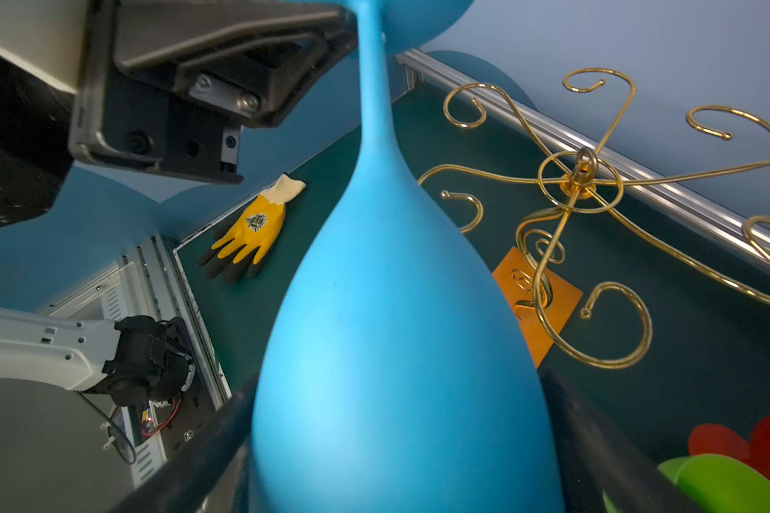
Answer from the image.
- Say whether the pale blue scoop at (402, 417) is less than 2 cm from the pincer tips. Answer yes or no.
- no
